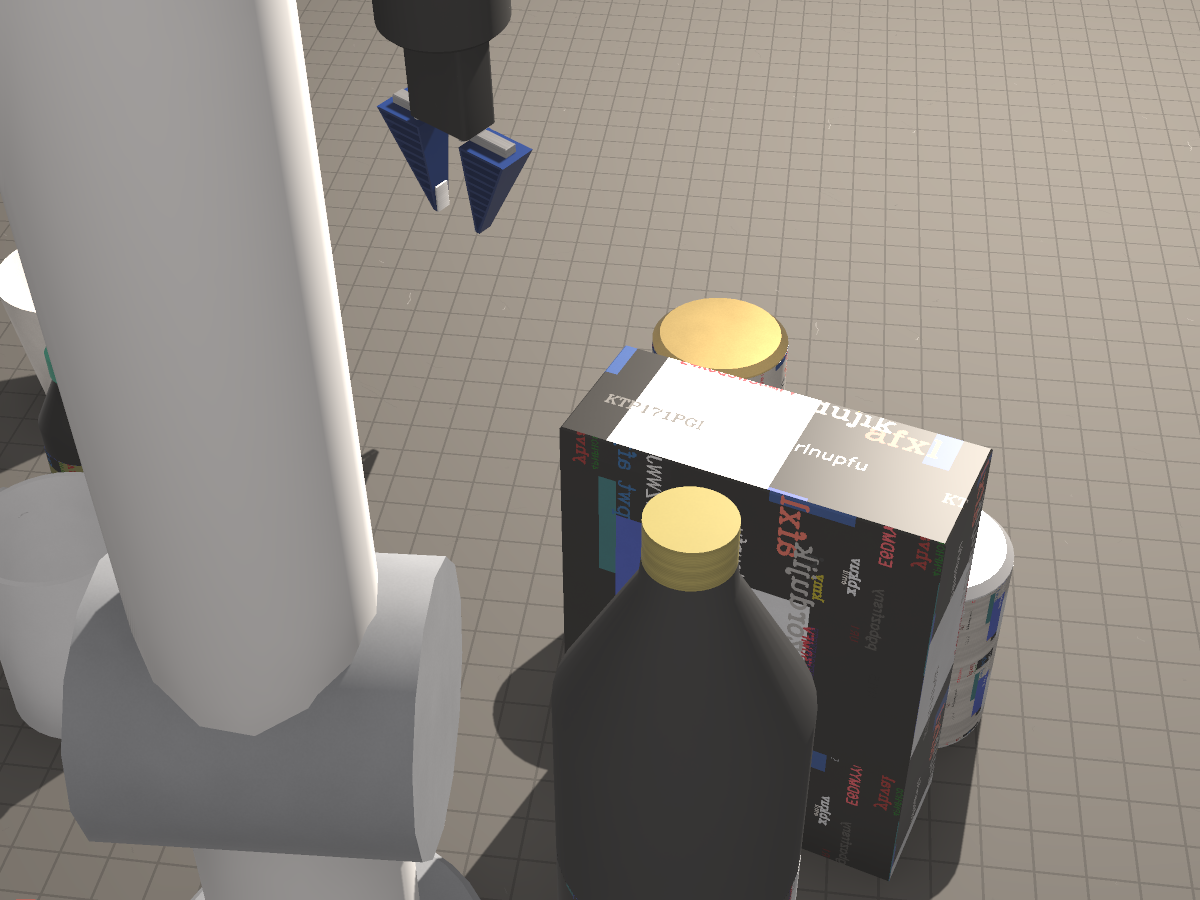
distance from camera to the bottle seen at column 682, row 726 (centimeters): 53.2
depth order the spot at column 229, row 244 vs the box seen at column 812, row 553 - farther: box seen at column 812, row 553
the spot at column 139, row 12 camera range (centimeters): 38.8
